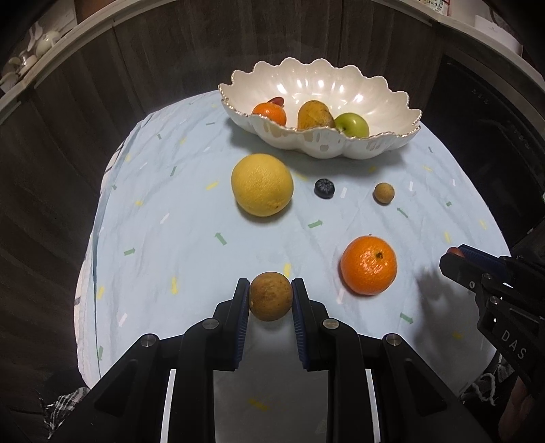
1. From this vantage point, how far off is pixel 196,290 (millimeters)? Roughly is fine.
164 millimeters
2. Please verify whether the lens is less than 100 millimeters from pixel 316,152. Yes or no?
no
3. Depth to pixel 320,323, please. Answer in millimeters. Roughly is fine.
75 millimeters
